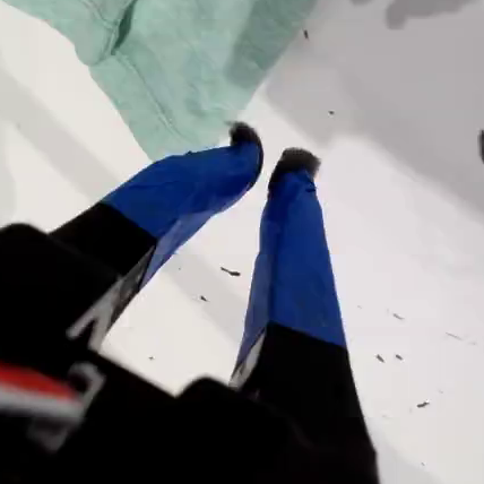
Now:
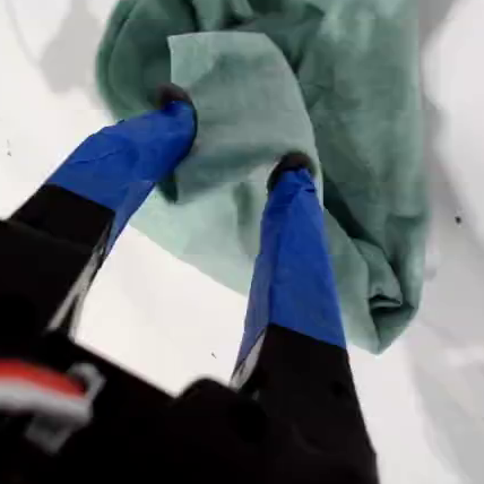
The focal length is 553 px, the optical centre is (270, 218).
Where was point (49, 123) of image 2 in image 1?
out of view
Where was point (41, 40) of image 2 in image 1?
out of view
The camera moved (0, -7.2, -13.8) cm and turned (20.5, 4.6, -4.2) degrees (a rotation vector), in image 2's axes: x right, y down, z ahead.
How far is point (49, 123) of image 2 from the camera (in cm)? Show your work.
Same point in image 1: out of view, so can't triangulate
Depth ≈ 42.1 cm
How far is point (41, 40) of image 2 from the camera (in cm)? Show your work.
Same point in image 1: out of view, so can't triangulate
Depth ≈ 41.1 cm
